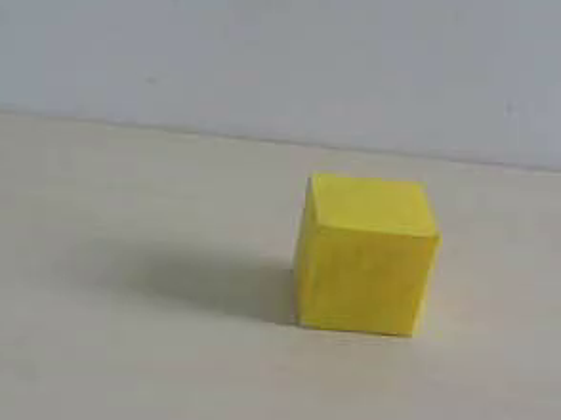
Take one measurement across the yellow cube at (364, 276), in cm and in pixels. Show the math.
Real size ≈ 7.9 cm
Edges: (360, 331), (374, 177)
Size in pixels = √((374 − 360)² + (331 − 177)²) = 155 px
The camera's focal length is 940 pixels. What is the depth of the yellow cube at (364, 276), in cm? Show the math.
Depth = focal length × real size ÷ size in pixels = 940 × 7.9 ÷ 155 = 47.9 cm
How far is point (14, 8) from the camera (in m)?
0.595
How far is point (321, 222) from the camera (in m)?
0.441
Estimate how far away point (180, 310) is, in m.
0.476
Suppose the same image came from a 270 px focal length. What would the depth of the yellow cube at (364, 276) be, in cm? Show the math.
Depth = focal length × real size ÷ size in pixels = 270 × 7.9 ÷ 155 = 13.8 cm
